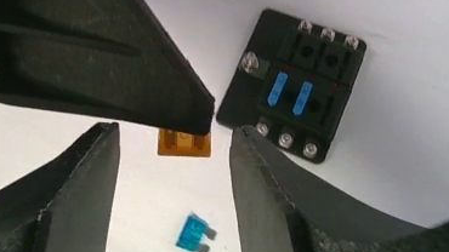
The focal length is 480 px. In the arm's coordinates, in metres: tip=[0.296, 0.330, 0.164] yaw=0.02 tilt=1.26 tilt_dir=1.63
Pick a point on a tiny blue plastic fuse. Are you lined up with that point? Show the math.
Tiny blue plastic fuse: pixel (280, 80)
Where the gripper would land, going straight down: (171, 145)
Gap right in the picture: about 0.046 m
Gap up in the picture: about 0.059 m
Picture right, in the arm's axes = (cos(yaw), sin(yaw)) = (cos(0.02), sin(0.02)) = (1.000, 0.020)
Picture up, in the arm's axes = (-sin(yaw), cos(yaw)) = (-0.020, 1.000)
Move = gap right * picture right + gap up * picture up = 0.046 * (1.000, 0.020) + 0.059 * (-0.020, 1.000) = (0.045, 0.060) m
New position = tip + move = (0.296, 0.330) + (0.045, 0.060) = (0.341, 0.390) m
Length of the move = sqrt(0.045^2 + 0.060^2) = 0.075 m
Lined up (within 0.02 m)? 0.075 >= 0.02, so no
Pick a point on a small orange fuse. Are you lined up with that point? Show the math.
Small orange fuse: pixel (175, 143)
Where the gripper would land, going straight down: (171, 145)
Gap right in the picture: about 0.001 m
Gap up in the picture: about 0.001 m
Picture right, in the arm's axes = (cos(yaw), sin(yaw)) = (cos(0.02), sin(0.02)) = (1.000, 0.020)
Picture up, in the arm's axes = (-sin(yaw), cos(yaw)) = (-0.020, 1.000)
Move = gap right * picture right + gap up * picture up = 0.001 * (1.000, 0.020) + 0.001 * (-0.020, 1.000) = (0.001, 0.001) m
New position = tip + move = (0.296, 0.330) + (0.001, 0.001) = (0.297, 0.331) m
Length of the move = sqrt(0.001^2 + 0.001^2) = 0.001 m
Lined up (within 0.02 m)? 0.001 < 0.02, so yes
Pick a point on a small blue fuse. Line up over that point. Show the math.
Small blue fuse: pixel (197, 228)
Where the gripper would land, going straight down: (171, 145)
Gap right in the picture: about -0.004 m
Gap up in the picture: about -0.018 m
Picture right, in the arm's axes = (cos(yaw), sin(yaw)) = (cos(0.02), sin(0.02)) = (1.000, 0.020)
Picture up, in the arm's axes = (-sin(yaw), cos(yaw)) = (-0.020, 1.000)
Move = gap right * picture right + gap up * picture up = -0.004 * (1.000, 0.020) + (-0.018) * (-0.020, 1.000) = (-0.004, -0.018) m
New position = tip + move = (0.296, 0.330) + (-0.004, -0.018) = (0.292, 0.312) m
Length of the move = sqrt((-0.004)^2 + (-0.018)^2) = 0.018 m
Lined up before the move (within 0.02 m)? 0.018 < 0.02, so yes
